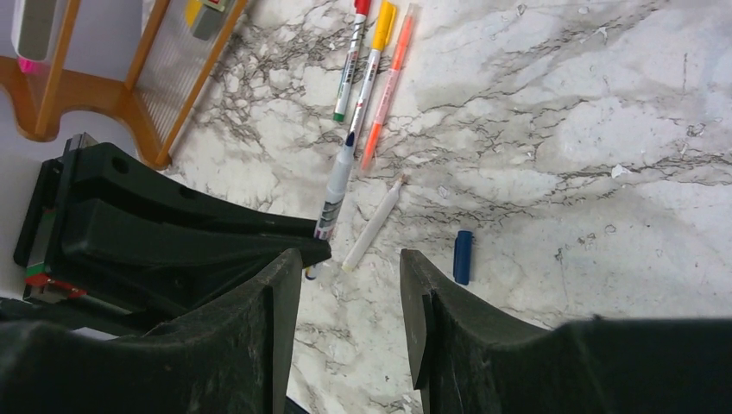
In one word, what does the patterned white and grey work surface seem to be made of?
Marble
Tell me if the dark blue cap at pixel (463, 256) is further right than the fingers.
Yes.
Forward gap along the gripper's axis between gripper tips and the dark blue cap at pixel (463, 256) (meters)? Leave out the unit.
0.077
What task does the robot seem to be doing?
It seems to be handling an uncapped marker, perhaps to put its cap back on.
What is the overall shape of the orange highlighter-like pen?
Long and thin
